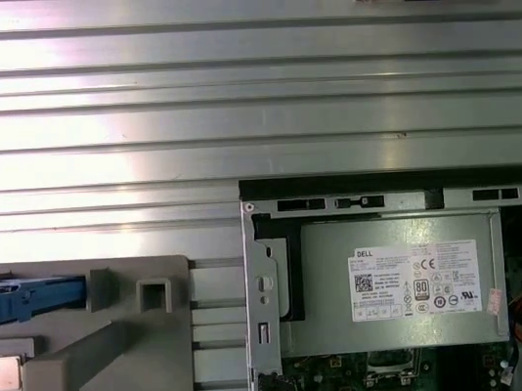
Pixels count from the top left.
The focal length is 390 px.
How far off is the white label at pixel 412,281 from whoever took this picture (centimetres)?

22.4

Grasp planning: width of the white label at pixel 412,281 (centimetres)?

4.1

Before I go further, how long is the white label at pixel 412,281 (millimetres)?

76

